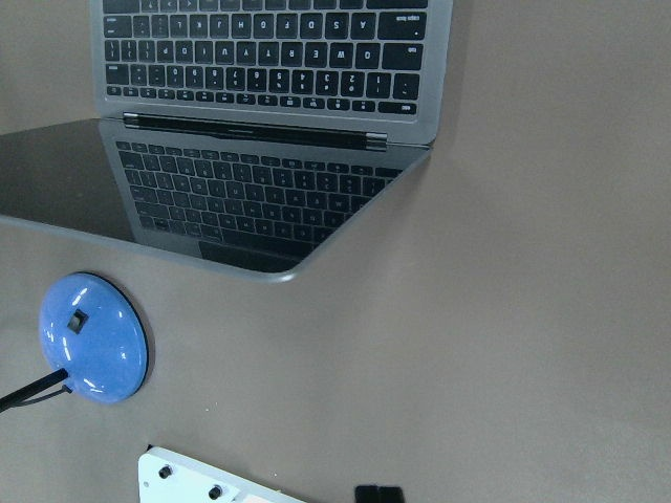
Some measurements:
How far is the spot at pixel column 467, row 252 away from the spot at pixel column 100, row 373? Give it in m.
About 0.382 m.
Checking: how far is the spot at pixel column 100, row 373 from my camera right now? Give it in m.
About 0.487 m.
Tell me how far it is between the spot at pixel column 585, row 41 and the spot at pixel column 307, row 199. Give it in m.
About 0.197 m.
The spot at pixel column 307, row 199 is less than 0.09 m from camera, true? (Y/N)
N.
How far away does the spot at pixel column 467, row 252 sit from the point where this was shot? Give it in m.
About 0.335 m.
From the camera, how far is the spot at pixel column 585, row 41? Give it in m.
About 0.282 m.
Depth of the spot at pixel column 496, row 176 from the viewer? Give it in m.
About 0.317 m.
